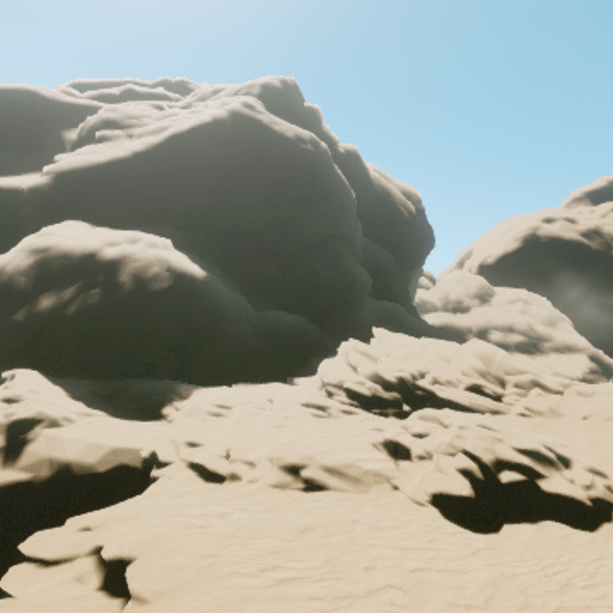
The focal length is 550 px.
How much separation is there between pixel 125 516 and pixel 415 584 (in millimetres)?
5351

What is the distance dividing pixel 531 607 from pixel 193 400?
640 inches

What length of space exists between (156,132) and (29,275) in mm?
18839

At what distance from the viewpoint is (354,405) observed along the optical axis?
20217 mm

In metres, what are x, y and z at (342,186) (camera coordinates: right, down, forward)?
(3.18, -10.49, 46.11)

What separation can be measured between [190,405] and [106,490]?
17.0ft

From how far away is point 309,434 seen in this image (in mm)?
16012

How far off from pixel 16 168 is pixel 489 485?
38387 millimetres

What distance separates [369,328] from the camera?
1699 inches

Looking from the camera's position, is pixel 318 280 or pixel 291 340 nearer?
pixel 291 340

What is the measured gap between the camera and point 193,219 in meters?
38.9

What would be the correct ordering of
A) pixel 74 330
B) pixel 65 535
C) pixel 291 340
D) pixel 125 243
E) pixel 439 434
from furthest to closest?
pixel 291 340
pixel 125 243
pixel 74 330
pixel 439 434
pixel 65 535

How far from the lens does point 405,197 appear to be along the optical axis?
7023cm

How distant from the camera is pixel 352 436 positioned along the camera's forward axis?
16494mm

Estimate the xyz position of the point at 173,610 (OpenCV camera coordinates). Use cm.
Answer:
(-142, 329, 698)

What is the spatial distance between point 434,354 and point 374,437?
7931 mm

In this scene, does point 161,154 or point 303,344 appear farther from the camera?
point 161,154

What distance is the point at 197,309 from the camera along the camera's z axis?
92.5 ft

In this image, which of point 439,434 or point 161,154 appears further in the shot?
point 161,154

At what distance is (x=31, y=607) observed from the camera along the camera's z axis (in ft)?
24.9

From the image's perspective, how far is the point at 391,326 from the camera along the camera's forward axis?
43.9 m

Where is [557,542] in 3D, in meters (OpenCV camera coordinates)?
(4.89, 4.45, 10.96)

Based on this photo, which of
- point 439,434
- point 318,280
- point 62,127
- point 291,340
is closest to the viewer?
point 439,434
